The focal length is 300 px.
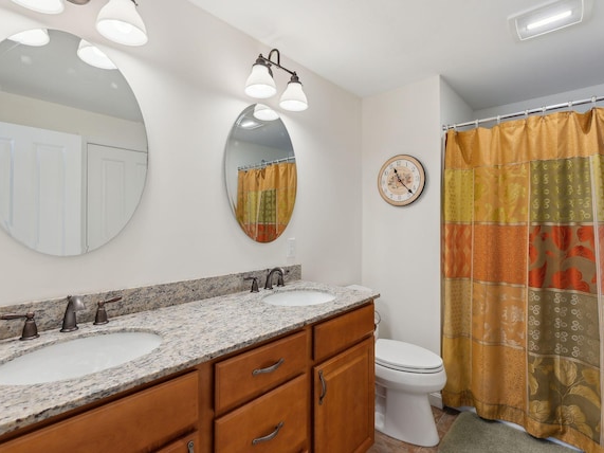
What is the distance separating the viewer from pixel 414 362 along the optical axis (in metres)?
1.90

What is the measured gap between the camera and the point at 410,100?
2.43 m

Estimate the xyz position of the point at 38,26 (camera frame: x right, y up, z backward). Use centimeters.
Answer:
(-96, 73, -109)

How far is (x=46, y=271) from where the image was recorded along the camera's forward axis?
3.59 feet

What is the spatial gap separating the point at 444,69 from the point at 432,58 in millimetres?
207

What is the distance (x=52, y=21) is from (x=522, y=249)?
268 cm

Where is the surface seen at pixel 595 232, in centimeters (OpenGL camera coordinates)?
(165, -3, -176)

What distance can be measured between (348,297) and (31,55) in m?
1.65

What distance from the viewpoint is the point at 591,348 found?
176 centimetres

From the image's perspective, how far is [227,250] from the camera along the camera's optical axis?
168 cm

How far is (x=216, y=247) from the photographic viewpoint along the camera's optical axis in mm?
1622

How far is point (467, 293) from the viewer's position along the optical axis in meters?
2.21

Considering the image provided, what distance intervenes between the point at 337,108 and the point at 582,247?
183 centimetres

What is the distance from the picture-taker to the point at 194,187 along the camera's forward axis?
1530 mm

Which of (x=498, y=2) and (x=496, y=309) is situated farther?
(x=496, y=309)

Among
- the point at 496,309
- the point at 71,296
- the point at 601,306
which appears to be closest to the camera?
the point at 71,296

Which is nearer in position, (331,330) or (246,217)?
(331,330)

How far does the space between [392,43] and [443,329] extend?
197cm

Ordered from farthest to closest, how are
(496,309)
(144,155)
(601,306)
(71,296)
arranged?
1. (496,309)
2. (601,306)
3. (144,155)
4. (71,296)

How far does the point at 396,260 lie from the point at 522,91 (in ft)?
5.85

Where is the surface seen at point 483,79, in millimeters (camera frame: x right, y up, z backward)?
(1400, 1130, -2386)

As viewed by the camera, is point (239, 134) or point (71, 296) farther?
point (239, 134)

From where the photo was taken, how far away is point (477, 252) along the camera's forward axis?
2.15 metres
